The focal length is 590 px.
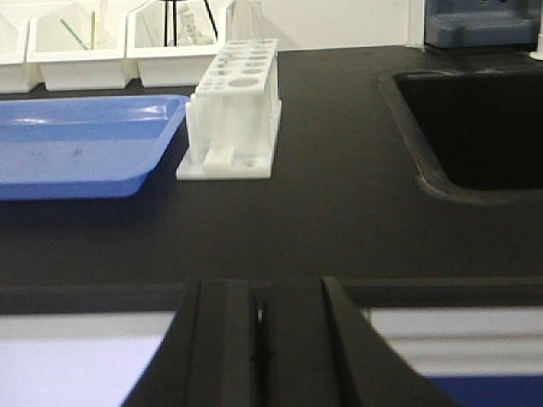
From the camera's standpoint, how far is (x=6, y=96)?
932 mm

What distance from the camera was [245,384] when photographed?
8.8 centimetres

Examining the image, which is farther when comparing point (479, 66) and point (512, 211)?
point (479, 66)

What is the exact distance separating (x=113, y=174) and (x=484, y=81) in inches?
23.88

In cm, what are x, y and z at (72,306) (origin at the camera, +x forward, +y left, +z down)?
(45.7, 15.2, 7.9)

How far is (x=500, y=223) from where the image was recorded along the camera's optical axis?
0.50 m

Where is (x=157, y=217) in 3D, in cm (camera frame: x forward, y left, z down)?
(54.0, 10.4, 1.3)

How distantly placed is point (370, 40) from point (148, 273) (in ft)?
2.56

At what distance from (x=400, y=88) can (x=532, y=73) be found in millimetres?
196

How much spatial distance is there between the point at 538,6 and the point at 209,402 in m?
1.12

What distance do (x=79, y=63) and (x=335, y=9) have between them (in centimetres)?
46.8

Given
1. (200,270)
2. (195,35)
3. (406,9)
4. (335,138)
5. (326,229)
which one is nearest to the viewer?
(200,270)

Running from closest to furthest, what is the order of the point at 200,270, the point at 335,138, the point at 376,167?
the point at 200,270
the point at 376,167
the point at 335,138

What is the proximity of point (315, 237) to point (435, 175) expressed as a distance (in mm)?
160

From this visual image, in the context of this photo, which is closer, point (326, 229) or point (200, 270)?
point (200, 270)

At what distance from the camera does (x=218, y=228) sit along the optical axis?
0.52 m

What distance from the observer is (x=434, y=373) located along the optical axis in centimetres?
49.6

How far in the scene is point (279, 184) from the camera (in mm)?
588

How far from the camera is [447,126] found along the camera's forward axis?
3.073ft

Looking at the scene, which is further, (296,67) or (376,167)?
(296,67)

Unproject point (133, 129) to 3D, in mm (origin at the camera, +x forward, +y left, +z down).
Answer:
(756, 178, -96)

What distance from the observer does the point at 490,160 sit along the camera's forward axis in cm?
95.7

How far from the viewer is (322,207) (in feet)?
1.77
